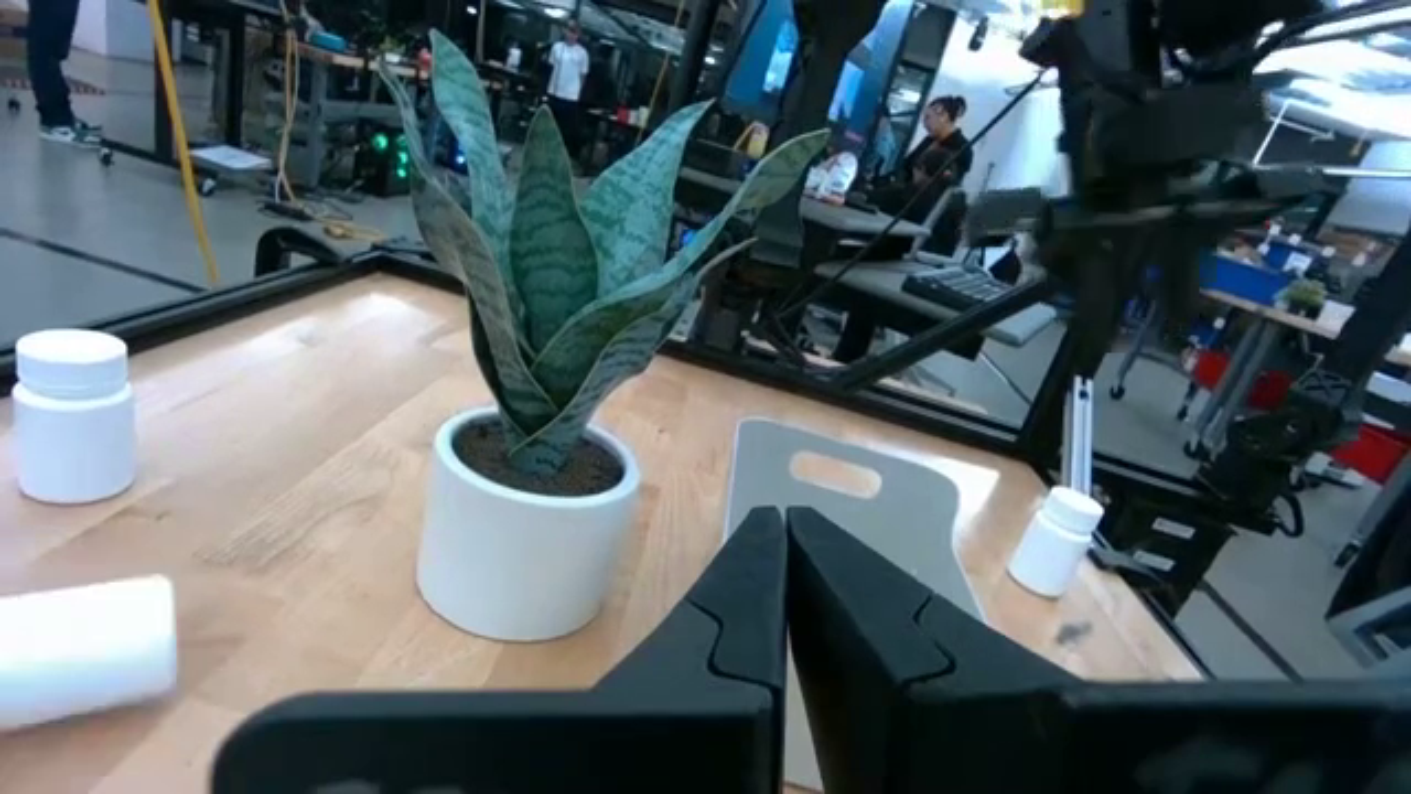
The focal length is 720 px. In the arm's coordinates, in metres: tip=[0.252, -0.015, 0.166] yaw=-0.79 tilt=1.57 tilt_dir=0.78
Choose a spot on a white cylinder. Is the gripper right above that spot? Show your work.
White cylinder: at (84, 636)
Spot straight below the gripper: below the image
Error right in the image ≈ -0.178 m
Error up in the image ≈ 0.093 m
Image right, in the arm's axes = (cos(yaw), sin(yaw)) = (cos(-0.79), sin(-0.79)) = (0.704, -0.710)
Image up, in the arm's axes = (-sin(yaw), cos(yaw)) = (0.710, 0.704)
Move = error right × image right + error up × image up = -0.178 × (0.704, -0.710) + 0.093 × (0.710, 0.704) = (-0.059, 0.192) m
Goal = tip + move = (0.252, -0.015) + (-0.059, 0.192) = (0.193, 0.177) m
Distance to move = √((-0.059)² + 0.192²) = 0.201 m
Lined up (within 0.02 m)? 0.201 ≥ 0.02, so no
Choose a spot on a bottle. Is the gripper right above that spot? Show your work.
Bottle: at (76, 417)
Spot straight below the gripper: below the image
Error right in the image ≈ -0.260 m
Error up in the image ≈ 0.190 m
Image right, in the arm's axes = (cos(yaw), sin(yaw)) = (cos(-0.79), sin(-0.79)) = (0.704, -0.710)
Image up, in the arm's axes = (-sin(yaw), cos(yaw)) = (0.710, 0.704)
Move = error right × image right + error up × image up = -0.260 × (0.704, -0.710) + 0.190 × (0.710, 0.704) = (-0.048, 0.318) m
Goal = tip + move = (0.252, -0.015) + (-0.048, 0.318) = (0.204, 0.303) m
Distance to move = √((-0.048)² + 0.318²) = 0.322 m
Lined up (within 0.02 m)? 0.322 ≥ 0.02, so no
